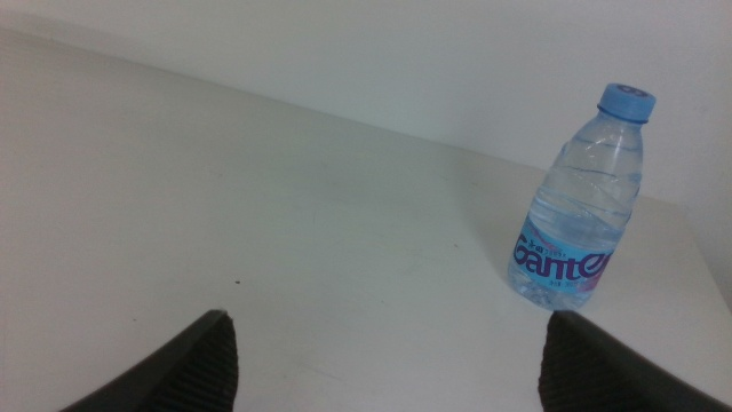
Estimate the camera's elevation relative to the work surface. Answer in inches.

It's 9.8 inches up.

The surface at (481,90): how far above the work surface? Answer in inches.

It's 3.0 inches up.

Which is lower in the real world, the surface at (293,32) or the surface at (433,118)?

The surface at (433,118) is lower.

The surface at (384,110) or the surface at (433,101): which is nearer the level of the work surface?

The surface at (384,110) is lower.

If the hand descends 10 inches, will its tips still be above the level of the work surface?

no

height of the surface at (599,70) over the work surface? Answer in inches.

Its height is 5.0 inches.

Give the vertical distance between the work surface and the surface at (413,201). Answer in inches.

Its height is 0.0 inches.

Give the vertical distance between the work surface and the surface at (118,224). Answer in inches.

Its height is 0.0 inches.

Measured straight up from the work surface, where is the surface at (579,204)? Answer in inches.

It's 3.7 inches up.

